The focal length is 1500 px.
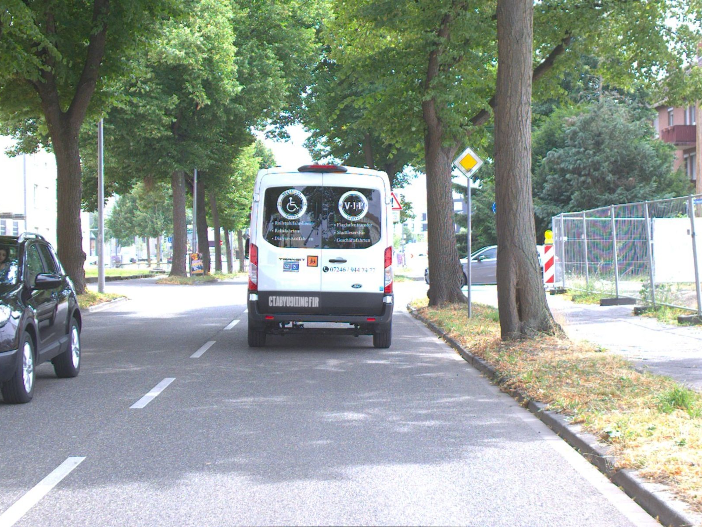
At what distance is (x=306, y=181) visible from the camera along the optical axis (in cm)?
1960

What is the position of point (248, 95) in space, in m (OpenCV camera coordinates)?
(-3.78, -6.14, 55.36)

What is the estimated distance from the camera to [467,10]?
28200mm

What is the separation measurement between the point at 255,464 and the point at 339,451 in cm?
91

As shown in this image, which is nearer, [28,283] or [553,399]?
[553,399]

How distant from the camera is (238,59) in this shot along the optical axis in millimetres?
55328

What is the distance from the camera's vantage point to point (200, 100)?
2257 inches

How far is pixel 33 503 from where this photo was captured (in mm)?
8521

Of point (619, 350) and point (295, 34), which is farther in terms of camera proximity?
point (295, 34)

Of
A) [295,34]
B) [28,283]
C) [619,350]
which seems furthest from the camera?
[295,34]

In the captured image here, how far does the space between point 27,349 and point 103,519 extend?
6.13m

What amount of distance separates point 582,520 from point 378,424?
433 cm

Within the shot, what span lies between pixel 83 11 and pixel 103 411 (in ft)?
80.7

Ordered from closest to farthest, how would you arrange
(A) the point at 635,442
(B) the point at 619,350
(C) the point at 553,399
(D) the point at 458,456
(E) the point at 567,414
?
(A) the point at 635,442 < (D) the point at 458,456 < (E) the point at 567,414 < (C) the point at 553,399 < (B) the point at 619,350

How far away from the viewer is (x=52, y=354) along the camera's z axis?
14.7 m

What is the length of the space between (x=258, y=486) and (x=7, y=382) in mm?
5472

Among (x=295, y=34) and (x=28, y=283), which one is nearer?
(x=28, y=283)

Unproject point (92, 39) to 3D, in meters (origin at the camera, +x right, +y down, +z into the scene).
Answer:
(-6.28, -5.40, 36.46)

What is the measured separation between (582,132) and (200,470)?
5012 centimetres

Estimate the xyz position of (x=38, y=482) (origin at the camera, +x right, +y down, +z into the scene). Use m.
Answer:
(-1.93, 1.34, 9.25)

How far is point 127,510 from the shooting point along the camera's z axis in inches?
333

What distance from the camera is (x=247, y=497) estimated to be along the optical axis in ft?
29.1

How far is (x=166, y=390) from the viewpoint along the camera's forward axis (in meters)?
15.1
